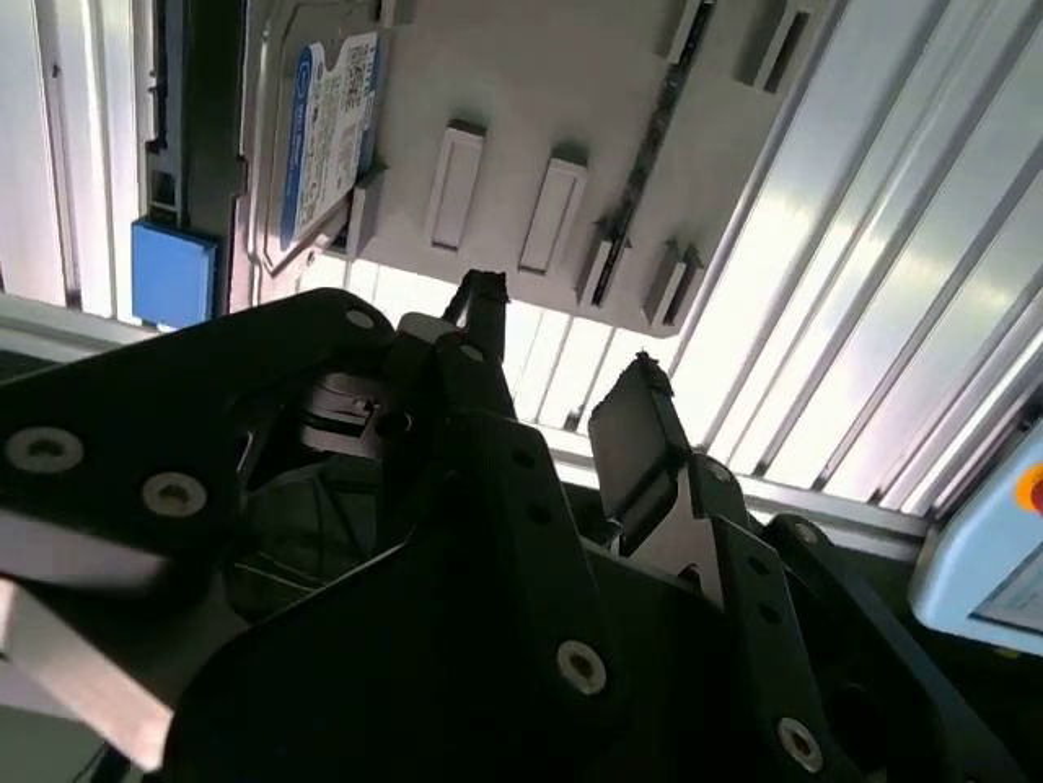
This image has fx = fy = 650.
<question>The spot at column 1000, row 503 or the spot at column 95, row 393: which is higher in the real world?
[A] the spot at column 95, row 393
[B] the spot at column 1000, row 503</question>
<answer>[A]</answer>
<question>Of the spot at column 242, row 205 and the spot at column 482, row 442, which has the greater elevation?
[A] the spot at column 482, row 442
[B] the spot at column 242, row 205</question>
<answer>[A]</answer>
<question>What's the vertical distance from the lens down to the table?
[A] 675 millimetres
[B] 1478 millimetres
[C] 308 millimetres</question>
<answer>[C]</answer>
